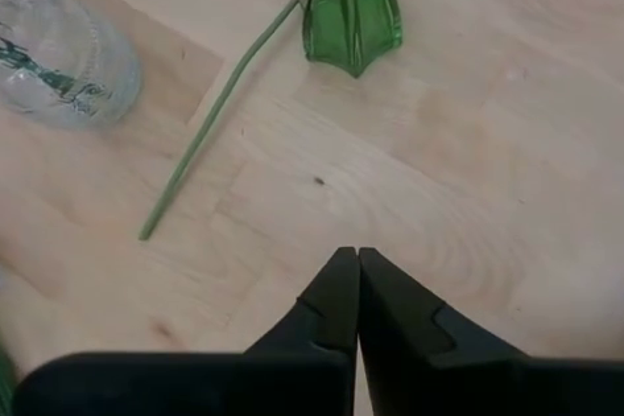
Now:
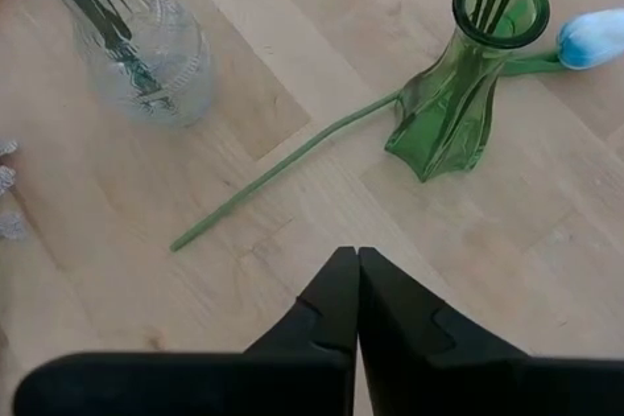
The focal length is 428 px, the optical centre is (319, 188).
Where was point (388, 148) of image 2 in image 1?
[310, 56]
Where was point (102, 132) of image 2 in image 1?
[33, 155]
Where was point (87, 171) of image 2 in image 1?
[35, 197]
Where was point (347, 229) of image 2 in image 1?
[298, 153]
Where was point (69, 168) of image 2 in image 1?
[18, 202]
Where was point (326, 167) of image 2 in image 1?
[256, 100]
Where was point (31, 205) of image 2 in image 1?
out of view
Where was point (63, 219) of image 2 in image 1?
[34, 251]
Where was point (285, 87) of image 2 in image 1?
[187, 37]
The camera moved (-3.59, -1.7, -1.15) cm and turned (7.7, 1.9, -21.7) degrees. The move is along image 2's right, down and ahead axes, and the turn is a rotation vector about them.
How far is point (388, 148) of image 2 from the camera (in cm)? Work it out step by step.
In image 1: (310, 56)
Lens distortion: small
Without the rotation = (310, 56) rotated by (-7.7, -1.9, 21.7) degrees = (334, 119)
Parallax in x = 334 - 388 = -54 px
Pixels from centre = 334 - 319 = 15 px
Depth = (focal length * move right - pixels from centre * move ahead) / parallax = (428 * (-3.59) - 15 * (-1.15)) / (-54) = (-1536.52 - (-17.25)) / (-54) = -1519.27 / (-54) = 28.1 cm
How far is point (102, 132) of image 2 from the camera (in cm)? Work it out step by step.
In image 1: (33, 155)
Lens distortion: small
Without the rotation = (33, 155) rotated by (-7.7, -1.9, 21.7) degrees = (40, 105)
Parallax in x = 40 - 102 = -62 px
Pixels from centre = 40 - 319 = -279 px
Depth = (focal length * move right - pixels from centre * move ahead) / parallax = (428 * (-3.59) - (-279) * (-1.15)) / (-62) = (-1536.52 - 320.85) / (-62) = -1857.37 / (-62) = 30.0 cm
